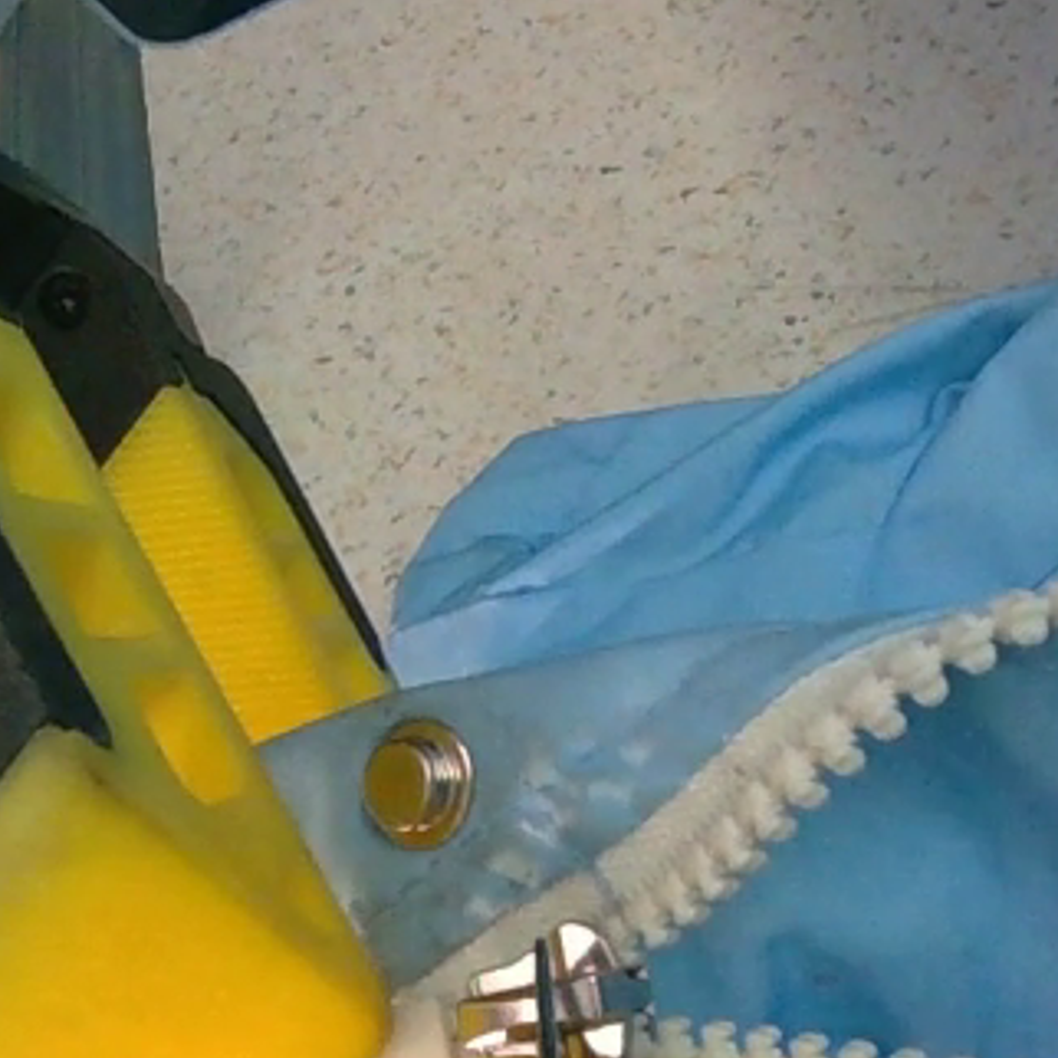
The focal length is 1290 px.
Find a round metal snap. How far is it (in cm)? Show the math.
Location: (415, 783)
Edges: (418, 721), (418, 849)
Span in pixels = 849 - 721 = 128 px
Physical span ~ 1.1 cm
Depth = focal length * physical span / span in pixels = 1290 * 1.1 / 128 = 11.1 cm
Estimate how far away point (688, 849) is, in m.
0.106
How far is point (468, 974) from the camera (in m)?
0.102
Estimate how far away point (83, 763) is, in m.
0.071
